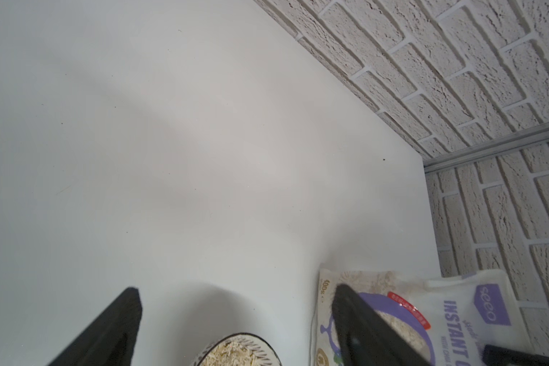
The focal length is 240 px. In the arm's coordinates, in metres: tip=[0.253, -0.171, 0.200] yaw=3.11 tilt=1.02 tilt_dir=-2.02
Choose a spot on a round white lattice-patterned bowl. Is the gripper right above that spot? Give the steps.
Round white lattice-patterned bowl: at (262, 350)
Going straight down, the gripper lands at: (134, 278)
Offset right in the picture ≈ 0.117 m
Offset up in the picture ≈ -0.059 m
Picture right, in the arm's axes = (cos(yaw), sin(yaw)) = (cos(3.11), sin(3.11)) = (-1.000, 0.032)
Picture up, in the arm's axes = (-sin(yaw), cos(yaw)) = (-0.032, -1.000)
Move = offset right · picture right + offset up · picture up = 0.117 · (-1.000, 0.032) + (-0.059) · (-0.032, -1.000) = (-0.115, 0.063) m
Target = tip + move = (0.253, -0.171) + (-0.115, 0.063) = (0.138, -0.108) m
Length of the move = √((-0.115)² + 0.063²) = 0.131 m
Lined up (within 0.02 m)? 0.131 ≥ 0.02, so no
